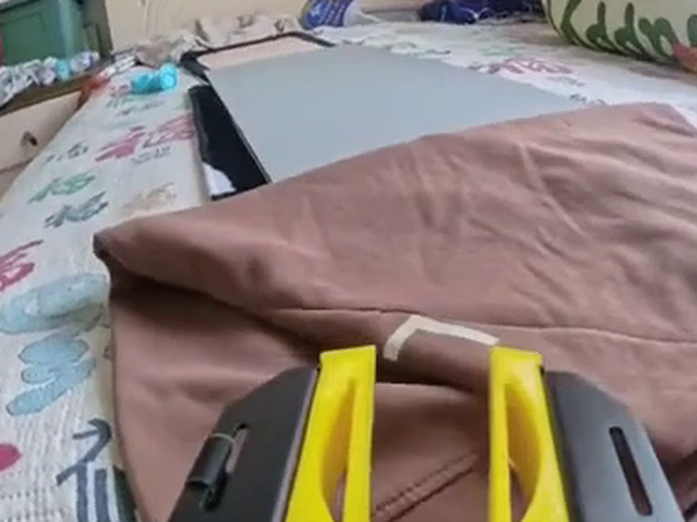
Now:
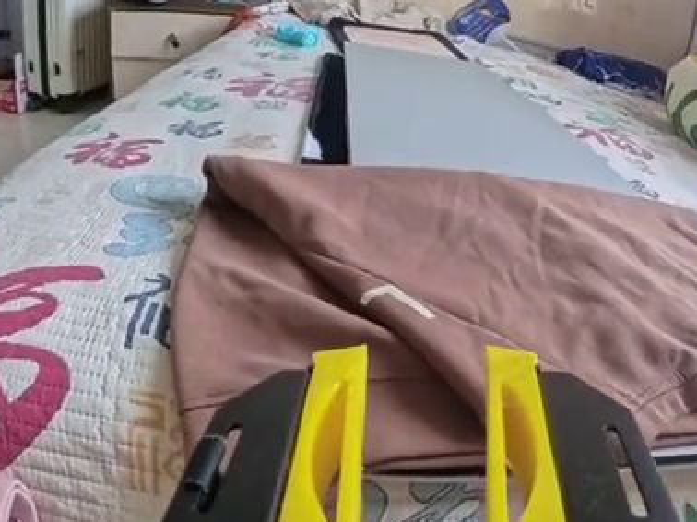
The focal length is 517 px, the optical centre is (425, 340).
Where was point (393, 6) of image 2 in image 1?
[239, 22]
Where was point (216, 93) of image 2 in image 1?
[87, 166]
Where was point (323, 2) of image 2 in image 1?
[167, 42]
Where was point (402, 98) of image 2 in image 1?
[292, 99]
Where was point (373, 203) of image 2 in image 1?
[325, 217]
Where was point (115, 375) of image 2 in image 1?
out of view
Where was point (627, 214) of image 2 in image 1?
[605, 127]
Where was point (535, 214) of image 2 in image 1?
[523, 160]
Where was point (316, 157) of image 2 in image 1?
[227, 190]
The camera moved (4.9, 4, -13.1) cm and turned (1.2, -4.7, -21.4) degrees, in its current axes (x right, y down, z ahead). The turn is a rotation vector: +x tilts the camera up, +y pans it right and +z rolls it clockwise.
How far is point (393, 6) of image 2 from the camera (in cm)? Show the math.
Same point in image 1: (239, 22)
Lens distortion: too large to triangulate
Depth by eye ≈ 213.3 cm
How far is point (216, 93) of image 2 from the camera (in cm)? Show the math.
Same point in image 1: (87, 166)
Lens distortion: too large to triangulate
Depth by eye ≈ 92.4 cm
